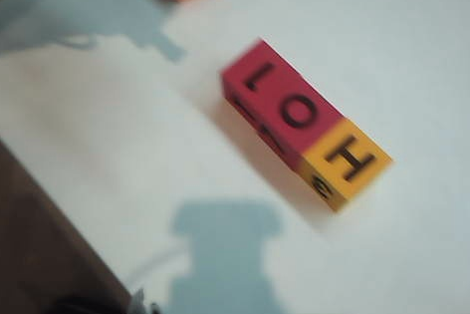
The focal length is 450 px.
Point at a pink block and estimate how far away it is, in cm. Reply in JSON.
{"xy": [289, 115], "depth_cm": 36.0}
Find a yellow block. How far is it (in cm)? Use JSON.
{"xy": [342, 162], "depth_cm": 34.2}
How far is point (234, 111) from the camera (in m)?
0.44
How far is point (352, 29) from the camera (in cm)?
45.0
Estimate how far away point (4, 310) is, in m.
1.16
